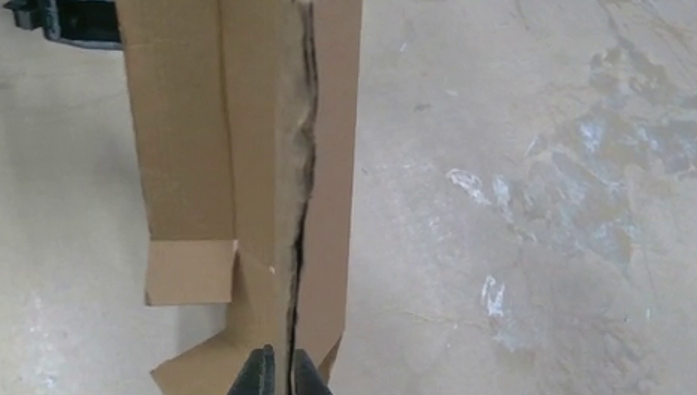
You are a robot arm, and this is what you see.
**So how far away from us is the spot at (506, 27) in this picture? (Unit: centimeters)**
Roughly 47.8 centimeters.

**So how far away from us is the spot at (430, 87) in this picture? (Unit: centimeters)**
Roughly 45.4 centimeters.

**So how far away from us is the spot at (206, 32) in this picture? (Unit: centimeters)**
Roughly 23.2 centimeters.

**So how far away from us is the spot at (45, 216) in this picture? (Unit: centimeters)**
Roughly 40.8 centimeters.

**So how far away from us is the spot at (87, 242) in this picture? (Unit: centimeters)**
Roughly 39.9 centimeters.

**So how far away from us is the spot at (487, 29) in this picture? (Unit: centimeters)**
Roughly 47.8 centimeters.

